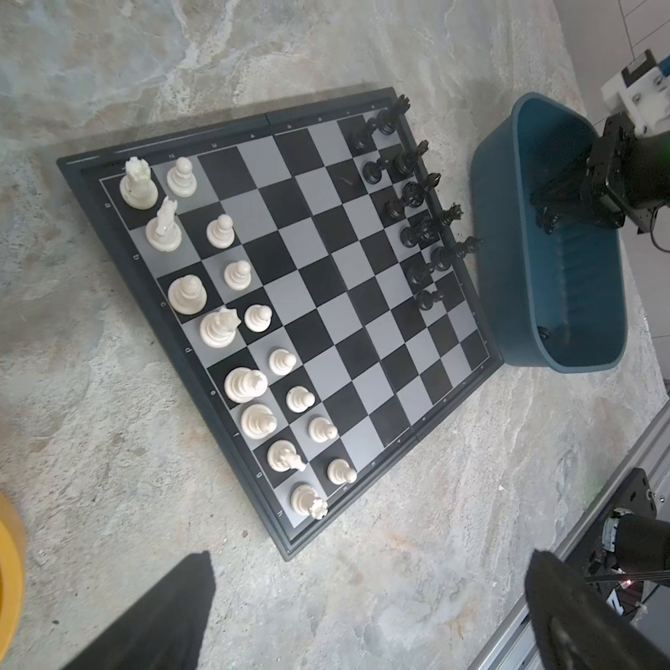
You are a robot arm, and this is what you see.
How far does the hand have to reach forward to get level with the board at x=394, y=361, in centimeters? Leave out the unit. 20
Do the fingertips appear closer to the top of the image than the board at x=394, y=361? no
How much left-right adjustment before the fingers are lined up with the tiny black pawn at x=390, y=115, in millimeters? right 21
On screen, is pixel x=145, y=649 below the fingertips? yes
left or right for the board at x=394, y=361 right
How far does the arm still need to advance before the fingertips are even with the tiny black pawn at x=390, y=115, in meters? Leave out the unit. 0.29
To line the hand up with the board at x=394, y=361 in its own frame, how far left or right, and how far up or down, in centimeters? right 2, down 5
